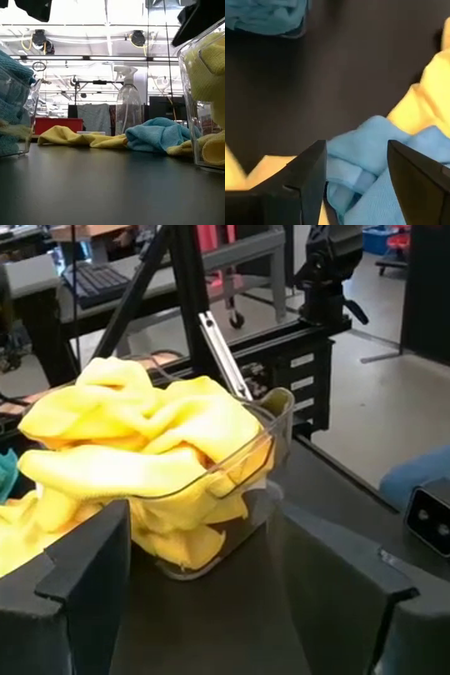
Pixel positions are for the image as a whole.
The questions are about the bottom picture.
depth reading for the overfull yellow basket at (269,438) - 0.325 meters
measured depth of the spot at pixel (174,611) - 0.313 meters
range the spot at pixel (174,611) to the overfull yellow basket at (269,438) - 0.155 meters
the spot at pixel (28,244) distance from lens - 2.774 meters
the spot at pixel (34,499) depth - 0.404 meters
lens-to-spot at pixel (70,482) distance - 0.271 meters
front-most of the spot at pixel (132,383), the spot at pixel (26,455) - the spot at pixel (26,455)
